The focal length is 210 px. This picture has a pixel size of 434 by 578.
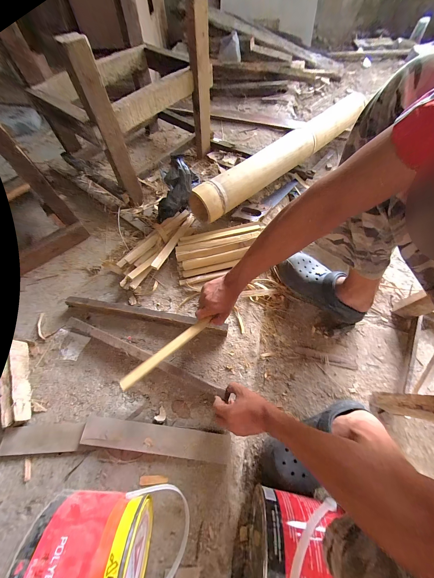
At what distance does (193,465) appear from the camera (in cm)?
44.6

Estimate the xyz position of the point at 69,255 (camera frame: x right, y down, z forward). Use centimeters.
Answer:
(-50.2, -11.3, 70.3)

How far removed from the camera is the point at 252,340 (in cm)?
57.6

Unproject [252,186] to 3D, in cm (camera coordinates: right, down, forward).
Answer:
(12.2, -34.9, 70.2)

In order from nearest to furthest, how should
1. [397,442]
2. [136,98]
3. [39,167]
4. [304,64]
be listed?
1. [397,442]
2. [136,98]
3. [39,167]
4. [304,64]

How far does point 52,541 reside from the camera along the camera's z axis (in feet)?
1.013

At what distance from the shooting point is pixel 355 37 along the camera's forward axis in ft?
5.098

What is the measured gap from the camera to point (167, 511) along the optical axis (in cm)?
42.0

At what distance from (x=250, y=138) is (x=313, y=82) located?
0.820m

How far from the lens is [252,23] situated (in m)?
1.125

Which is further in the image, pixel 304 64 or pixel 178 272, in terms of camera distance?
pixel 304 64

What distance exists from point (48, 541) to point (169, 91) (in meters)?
1.036

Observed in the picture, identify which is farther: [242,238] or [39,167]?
[39,167]

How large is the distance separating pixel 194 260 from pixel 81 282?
1.204ft

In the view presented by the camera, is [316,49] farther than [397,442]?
Yes

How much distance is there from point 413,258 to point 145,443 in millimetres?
640

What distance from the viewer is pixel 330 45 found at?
58.81 inches

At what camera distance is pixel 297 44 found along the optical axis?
53.15 inches

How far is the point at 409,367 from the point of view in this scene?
55.0 cm

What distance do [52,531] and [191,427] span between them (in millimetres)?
257

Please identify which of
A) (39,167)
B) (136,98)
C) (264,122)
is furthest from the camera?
(264,122)

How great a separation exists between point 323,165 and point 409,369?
0.867 m

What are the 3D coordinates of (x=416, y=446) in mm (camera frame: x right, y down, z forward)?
(465, 368, 481)
